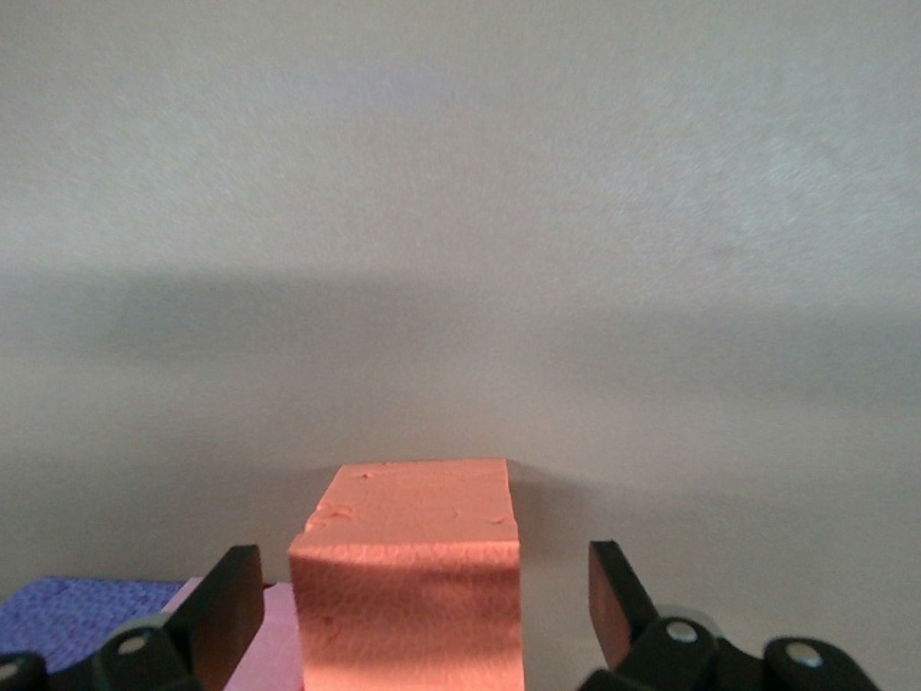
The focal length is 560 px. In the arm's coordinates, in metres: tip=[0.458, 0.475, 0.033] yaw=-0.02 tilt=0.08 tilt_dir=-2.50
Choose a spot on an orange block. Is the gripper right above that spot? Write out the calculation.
Orange block: pixel (405, 554)
Where the gripper would land: (427, 550)
Error right in the picture ~ -0.002 m
Error up in the picture ~ 0.016 m
Picture right, in the arm's axes = (cos(yaw), sin(yaw)) = (cos(-0.02), sin(-0.02)) = (1.000, -0.020)
Picture up, in the arm's axes = (-sin(yaw), cos(yaw)) = (0.020, 1.000)
Move = error right * picture right + error up * picture up = -0.002 * (1.000, -0.020) + 0.016 * (0.020, 1.000) = (-0.002, 0.016) m
Target = tip + move = (0.458, 0.475) + (-0.002, 0.016) = (0.456, 0.491) m
Length of the move = sqrt((-0.002)**2 + 0.016**2) = 0.016 m
Lined up (within 0.02 m)? 0.016 < 0.02, so yes
